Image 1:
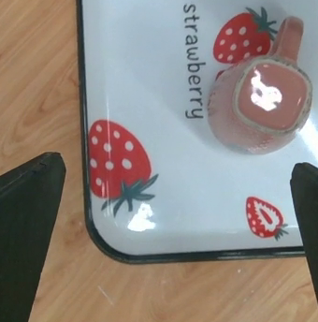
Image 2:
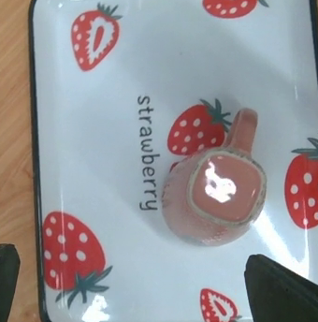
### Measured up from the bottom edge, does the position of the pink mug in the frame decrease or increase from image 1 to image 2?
decrease

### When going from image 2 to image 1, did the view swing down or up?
down

